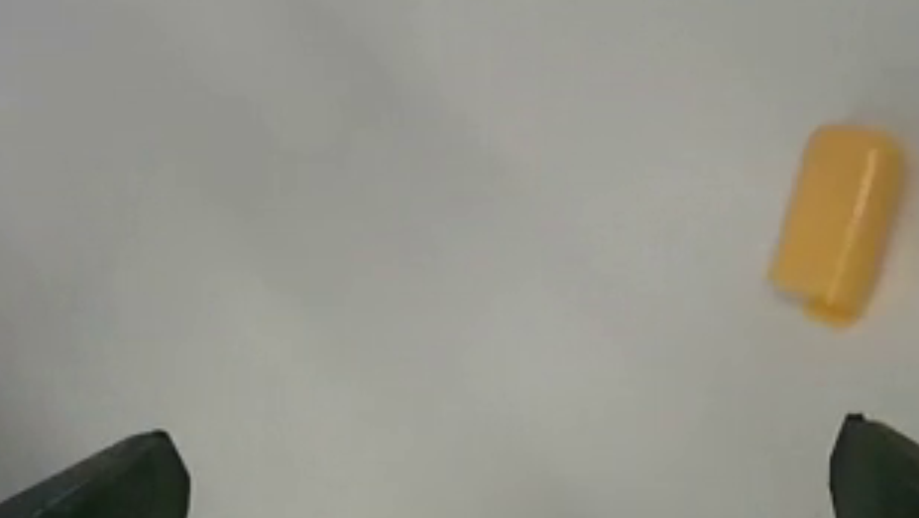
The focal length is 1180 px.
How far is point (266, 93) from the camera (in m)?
0.443
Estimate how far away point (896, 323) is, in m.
0.272
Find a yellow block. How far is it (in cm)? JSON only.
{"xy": [828, 260], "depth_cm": 26.6}
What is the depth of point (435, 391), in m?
0.365
